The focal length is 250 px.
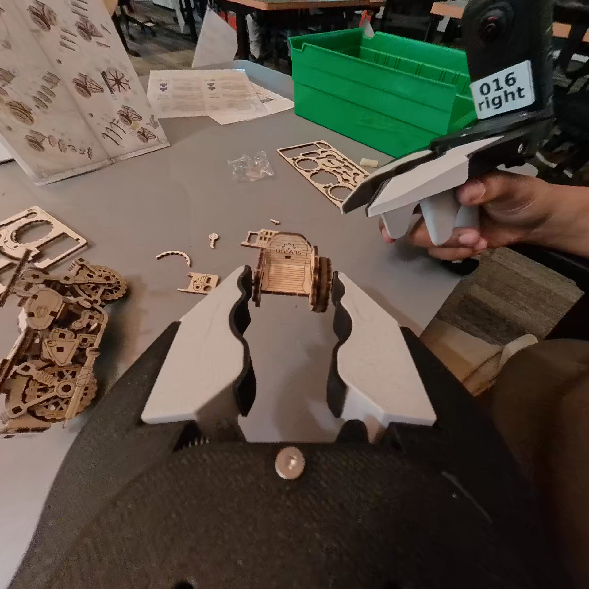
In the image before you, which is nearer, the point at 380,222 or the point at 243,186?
the point at 380,222

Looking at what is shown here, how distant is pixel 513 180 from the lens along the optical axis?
0.173 m

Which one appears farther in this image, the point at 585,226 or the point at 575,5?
the point at 575,5

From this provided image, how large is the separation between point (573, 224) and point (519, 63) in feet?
0.450

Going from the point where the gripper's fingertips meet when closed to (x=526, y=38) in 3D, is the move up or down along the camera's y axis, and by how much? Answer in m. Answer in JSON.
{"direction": "up", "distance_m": 0.153}

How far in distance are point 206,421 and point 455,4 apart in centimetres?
180.1

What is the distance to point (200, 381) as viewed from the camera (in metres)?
0.071

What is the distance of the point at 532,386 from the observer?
0.186 metres

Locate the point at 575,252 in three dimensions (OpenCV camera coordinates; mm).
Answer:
(270, -40, 238)

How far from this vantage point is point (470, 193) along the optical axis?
164mm

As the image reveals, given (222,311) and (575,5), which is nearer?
(222,311)

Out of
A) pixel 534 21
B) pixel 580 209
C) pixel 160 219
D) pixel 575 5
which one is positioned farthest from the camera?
pixel 575 5

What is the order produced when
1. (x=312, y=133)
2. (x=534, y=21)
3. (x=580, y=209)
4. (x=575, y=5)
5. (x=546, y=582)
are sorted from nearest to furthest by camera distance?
1. (x=546, y=582)
2. (x=534, y=21)
3. (x=580, y=209)
4. (x=312, y=133)
5. (x=575, y=5)

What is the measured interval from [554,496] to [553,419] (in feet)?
0.150

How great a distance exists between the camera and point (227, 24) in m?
1.937

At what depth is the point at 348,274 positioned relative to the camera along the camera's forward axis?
0.247m

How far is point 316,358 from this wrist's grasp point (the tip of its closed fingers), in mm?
79

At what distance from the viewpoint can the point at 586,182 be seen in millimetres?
1606

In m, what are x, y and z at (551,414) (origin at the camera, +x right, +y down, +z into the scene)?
(0.167, 0.078, 0.161)

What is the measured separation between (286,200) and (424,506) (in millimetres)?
313

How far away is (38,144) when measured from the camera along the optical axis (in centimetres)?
27.8

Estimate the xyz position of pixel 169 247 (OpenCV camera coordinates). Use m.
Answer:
(-0.129, -0.049, 0.255)

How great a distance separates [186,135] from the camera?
399 mm

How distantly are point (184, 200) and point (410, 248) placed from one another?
0.272m

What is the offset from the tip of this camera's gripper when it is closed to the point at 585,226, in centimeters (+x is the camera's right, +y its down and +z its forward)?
(25.1, -4.4, 6.1)

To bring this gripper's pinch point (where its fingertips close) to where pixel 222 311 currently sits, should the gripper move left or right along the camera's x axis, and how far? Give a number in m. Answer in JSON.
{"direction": "left", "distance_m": 0.029}

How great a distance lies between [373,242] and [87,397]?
281 millimetres
